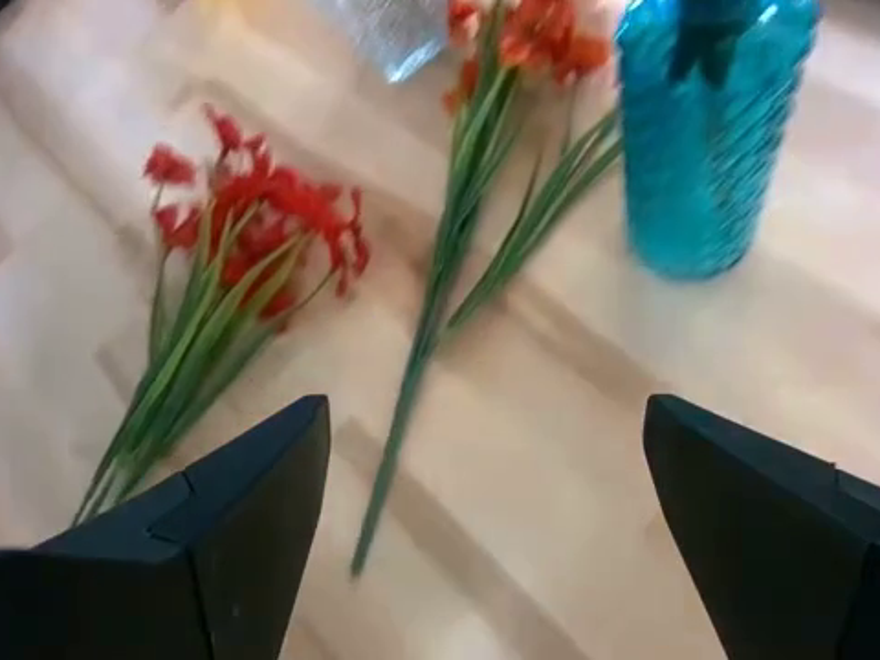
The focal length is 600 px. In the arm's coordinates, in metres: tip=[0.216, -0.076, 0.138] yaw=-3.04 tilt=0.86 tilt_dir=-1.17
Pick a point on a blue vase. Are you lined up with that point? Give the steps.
Blue vase: pixel (712, 52)
Going straight down, the gripper lands at: (592, 523)
Offset right in the picture ≈ 0.057 m
Offset up in the picture ≈ 0.112 m
Picture right, in the arm's axes = (cos(yaw), sin(yaw)) = (cos(-3.04), sin(-3.04)) = (-0.995, -0.101)
Picture up, in the arm's axes = (-sin(yaw), cos(yaw)) = (0.101, -0.995)
Move = offset right × picture right + offset up × picture up = 0.057 × (-0.995, -0.101) + 0.112 × (0.101, -0.995) = (-0.045, -0.117) m
Goal = tip + move = (0.216, -0.076) + (-0.045, -0.117) = (0.171, -0.193) m
Distance to move = √((-0.045)² + (-0.117)²) = 0.125 m
Lined up (within 0.02 m)? 0.125 ≥ 0.02, so no
